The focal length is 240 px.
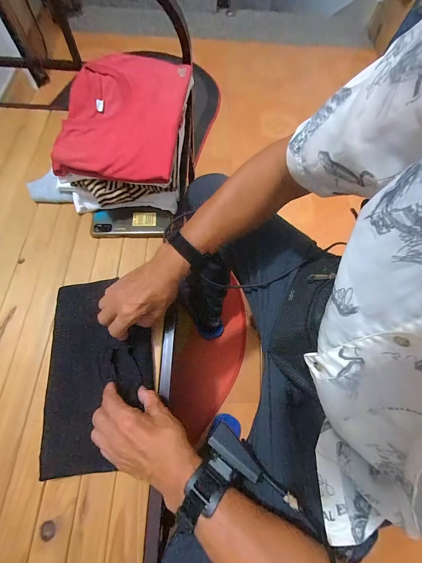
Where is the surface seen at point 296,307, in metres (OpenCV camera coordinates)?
(0.136, 0.042, 0.392)

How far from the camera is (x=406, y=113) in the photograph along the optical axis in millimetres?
196

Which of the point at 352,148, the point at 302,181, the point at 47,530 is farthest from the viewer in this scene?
the point at 47,530

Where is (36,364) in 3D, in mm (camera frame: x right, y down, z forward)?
(-288, 136, 403)

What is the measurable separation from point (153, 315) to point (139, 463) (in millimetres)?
183

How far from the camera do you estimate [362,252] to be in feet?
0.68

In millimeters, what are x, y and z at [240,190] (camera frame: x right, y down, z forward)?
(39, -121, 325)

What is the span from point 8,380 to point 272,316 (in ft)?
1.45

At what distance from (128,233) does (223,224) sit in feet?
0.84

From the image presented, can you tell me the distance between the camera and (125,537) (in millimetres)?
339

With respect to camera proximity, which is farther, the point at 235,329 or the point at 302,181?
the point at 235,329

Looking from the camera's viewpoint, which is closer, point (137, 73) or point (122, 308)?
point (122, 308)

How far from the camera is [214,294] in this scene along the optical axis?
26.51 inches

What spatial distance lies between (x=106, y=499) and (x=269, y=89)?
169.0 centimetres

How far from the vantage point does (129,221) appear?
518mm

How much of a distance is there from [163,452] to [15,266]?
448 mm

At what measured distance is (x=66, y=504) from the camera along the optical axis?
1.132ft

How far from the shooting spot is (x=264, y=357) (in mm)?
406

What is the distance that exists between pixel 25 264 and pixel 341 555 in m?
0.66

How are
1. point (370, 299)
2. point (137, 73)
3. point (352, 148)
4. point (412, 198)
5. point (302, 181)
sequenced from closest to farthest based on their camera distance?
point (412, 198)
point (370, 299)
point (352, 148)
point (302, 181)
point (137, 73)

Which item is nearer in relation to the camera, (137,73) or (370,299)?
(370,299)

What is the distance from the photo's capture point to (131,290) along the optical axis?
34.9 centimetres

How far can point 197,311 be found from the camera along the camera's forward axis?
72.3 centimetres
